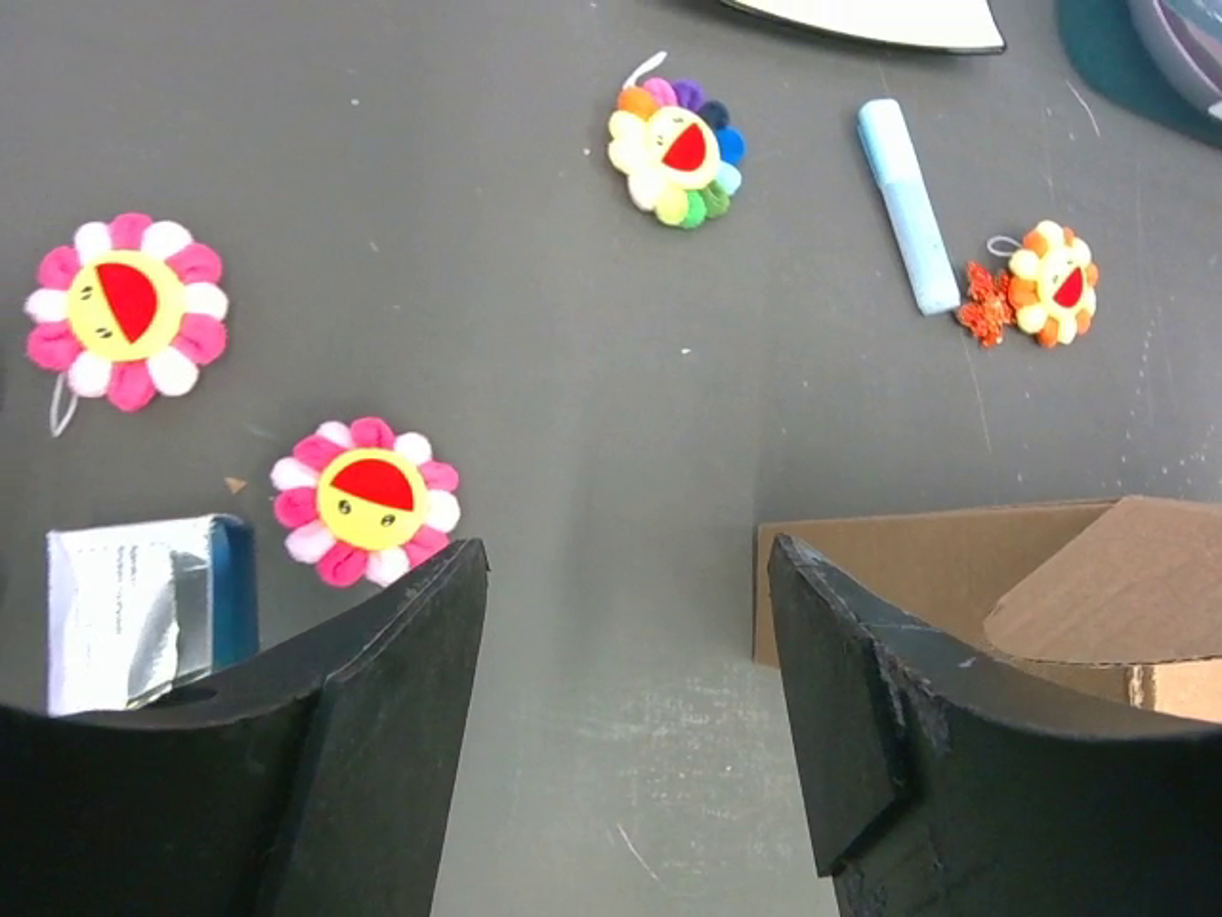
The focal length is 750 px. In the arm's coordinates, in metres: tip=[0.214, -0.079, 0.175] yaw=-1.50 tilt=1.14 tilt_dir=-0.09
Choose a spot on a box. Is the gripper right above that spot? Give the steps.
Box: pixel (1096, 597)
Going straight down, the gripper lands at: (501, 602)
Error right in the picture ≈ 0.091 m
Error up in the picture ≈ -0.008 m
Picture right, in the arm's axes = (cos(yaw), sin(yaw)) = (cos(-1.50), sin(-1.50)) = (0.071, -0.997)
Picture up, in the arm's axes = (-sin(yaw), cos(yaw)) = (0.997, 0.071)
Move = error right × picture right + error up × picture up = 0.091 × (0.071, -0.997) + (-0.008) × (0.997, 0.071) = (-0.002, -0.091) m
Target = tip + move = (0.214, -0.079) + (-0.002, -0.091) = (0.212, -0.170) m
Distance to move = √((-0.002)² + (-0.091)²) = 0.091 m
Lined up (within 0.02 m)? 0.091 ≥ 0.02, so no
